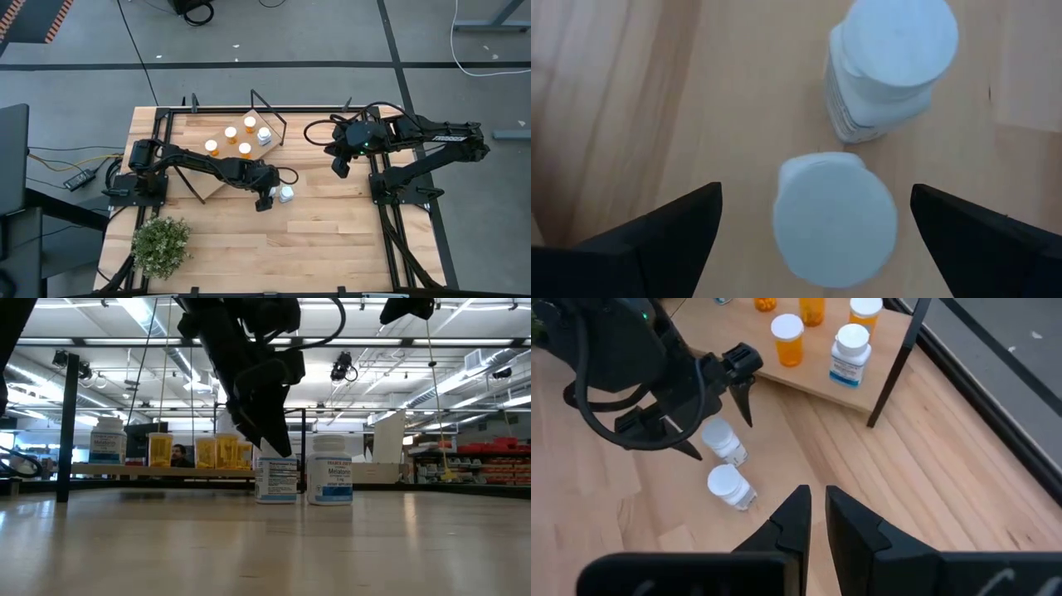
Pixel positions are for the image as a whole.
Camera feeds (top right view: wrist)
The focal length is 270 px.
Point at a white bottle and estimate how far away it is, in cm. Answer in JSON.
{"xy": [835, 220], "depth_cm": 8.3}
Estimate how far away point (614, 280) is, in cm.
5.0
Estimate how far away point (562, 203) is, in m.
0.166
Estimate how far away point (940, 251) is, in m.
0.090
